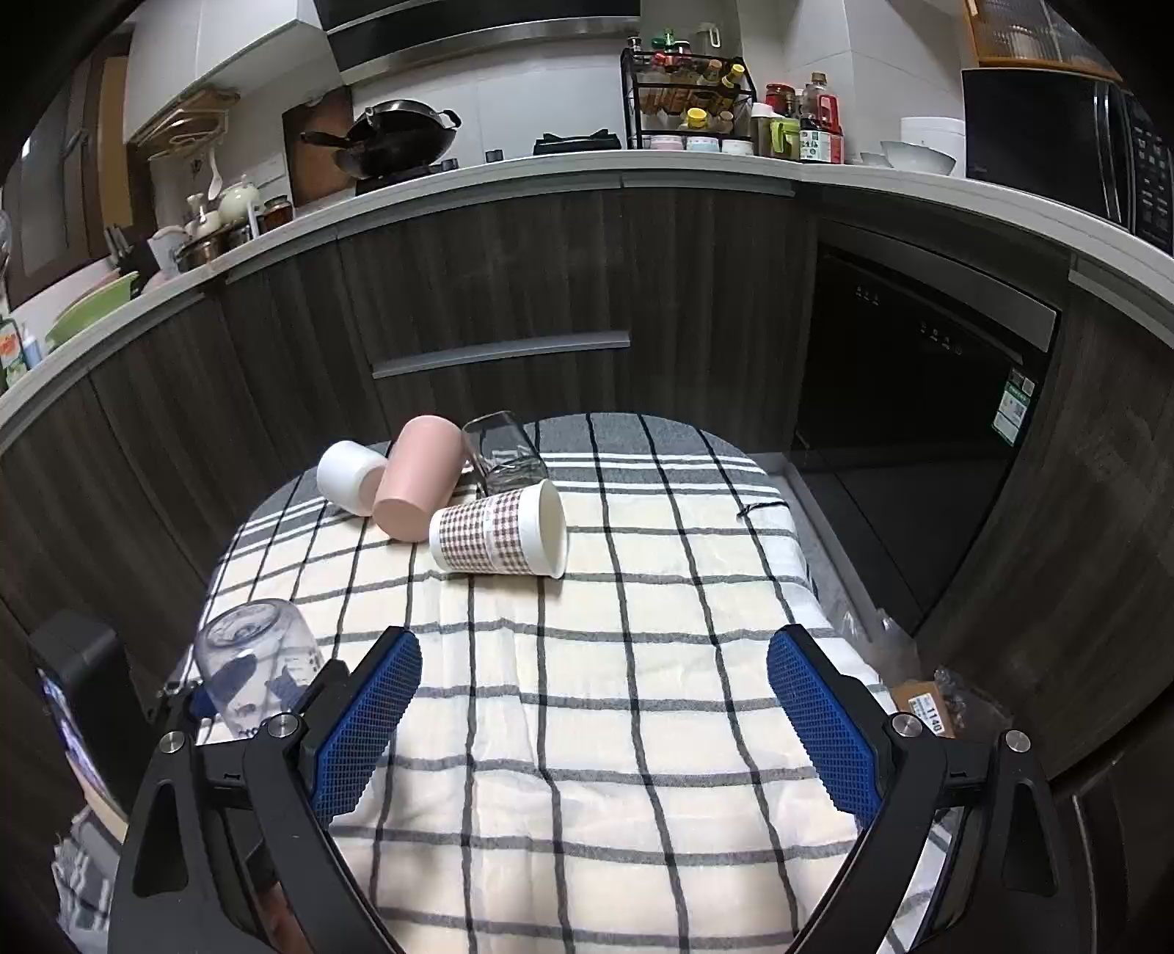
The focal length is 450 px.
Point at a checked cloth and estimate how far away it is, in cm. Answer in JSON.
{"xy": [596, 773], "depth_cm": 22.7}
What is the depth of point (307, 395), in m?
0.939
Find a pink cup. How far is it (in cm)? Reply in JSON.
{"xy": [425, 461], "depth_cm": 38.1}
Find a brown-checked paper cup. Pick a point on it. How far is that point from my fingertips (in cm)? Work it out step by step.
Where the fingertips would meet: pixel (598, 629), depth ≈ 12.9 cm
Brown-checked paper cup: pixel (515, 531), depth ≈ 30.7 cm
Forward = object depth − fingertip depth = 30.7 − 12.9 = 17.8 cm
Right of the fingertips ≈ -5.5 cm
Down from the fingertips ≈ -1.8 cm
Straight-line distance = √(forward² + right² + down²) = √(17.8² + (-5.5)² + (-1.8)²) = 18.7 cm
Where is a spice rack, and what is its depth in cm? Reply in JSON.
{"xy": [633, 127], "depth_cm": 96.1}
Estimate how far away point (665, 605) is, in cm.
31.9
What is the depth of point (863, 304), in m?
0.645
